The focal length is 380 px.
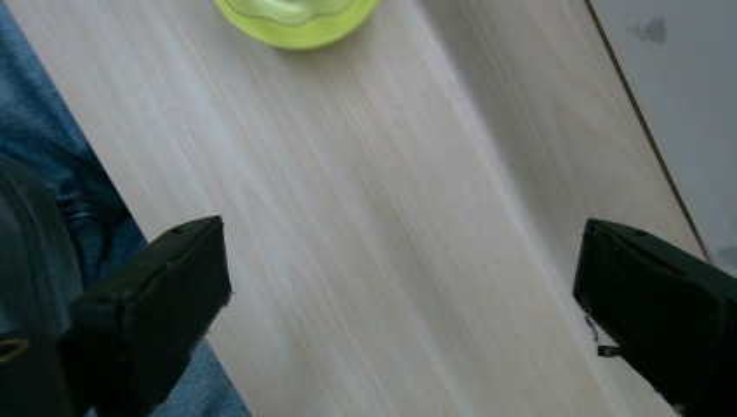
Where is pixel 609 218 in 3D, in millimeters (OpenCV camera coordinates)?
(140, 6, 218)

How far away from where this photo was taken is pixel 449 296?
0.718 feet

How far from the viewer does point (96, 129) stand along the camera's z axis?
209 mm

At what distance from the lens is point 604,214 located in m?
0.218

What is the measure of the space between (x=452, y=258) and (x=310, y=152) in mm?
101

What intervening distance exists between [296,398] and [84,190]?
192mm

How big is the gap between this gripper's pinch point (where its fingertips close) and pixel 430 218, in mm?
107

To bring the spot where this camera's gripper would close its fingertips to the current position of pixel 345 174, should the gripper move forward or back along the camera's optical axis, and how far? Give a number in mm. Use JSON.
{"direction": "forward", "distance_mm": 101}

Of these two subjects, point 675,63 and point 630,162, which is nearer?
point 675,63

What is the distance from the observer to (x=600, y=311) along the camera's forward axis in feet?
0.270

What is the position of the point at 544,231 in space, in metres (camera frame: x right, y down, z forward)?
(0.102, 0.014, 0.218)

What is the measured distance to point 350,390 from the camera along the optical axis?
0.220 metres

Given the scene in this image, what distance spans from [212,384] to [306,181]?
137 mm

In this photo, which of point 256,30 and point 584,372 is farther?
point 584,372

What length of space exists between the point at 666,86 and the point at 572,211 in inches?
2.97

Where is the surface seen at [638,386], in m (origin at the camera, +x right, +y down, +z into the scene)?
(0.162, 0.107, 0.225)

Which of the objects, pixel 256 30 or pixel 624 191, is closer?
pixel 256 30

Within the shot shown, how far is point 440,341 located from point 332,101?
15.1 centimetres

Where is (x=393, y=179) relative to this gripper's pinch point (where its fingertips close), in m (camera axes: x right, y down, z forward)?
(0.006, -0.023, 0.102)

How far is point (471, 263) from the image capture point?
218 millimetres

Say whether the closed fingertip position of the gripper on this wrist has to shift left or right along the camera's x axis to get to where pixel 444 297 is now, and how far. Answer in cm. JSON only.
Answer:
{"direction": "right", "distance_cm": 3.5}

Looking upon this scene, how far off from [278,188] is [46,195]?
0.139 metres

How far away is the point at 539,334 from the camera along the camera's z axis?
0.221 meters

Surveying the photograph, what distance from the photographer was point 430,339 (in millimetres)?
220

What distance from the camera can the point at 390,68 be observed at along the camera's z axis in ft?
0.692
